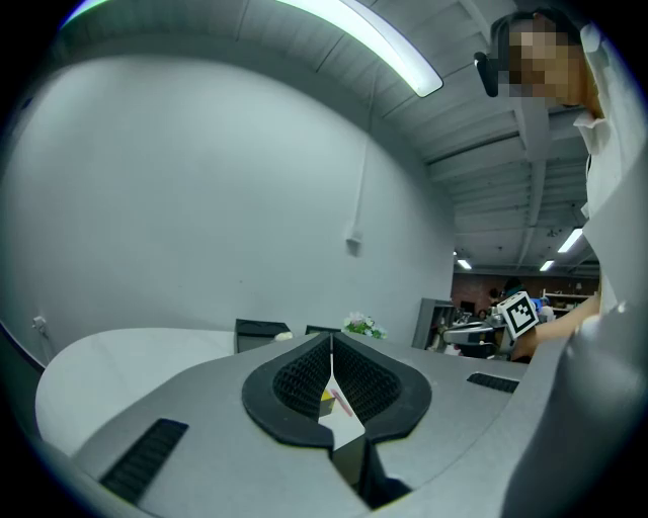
[request] Give the depth of the spot at pixel (314, 352) relative to the camera.
[reply] Somewhere near 0.087 m.
[request] Can you tell me which is farther away, the spot at pixel (427, 228) or the spot at pixel (293, 380)?
[reply] Farther: the spot at pixel (427, 228)
[request] Can you estimate how far the spot at pixel (273, 286) is from the spot at pixel (392, 230)?
[reply] Approximately 0.914 m.
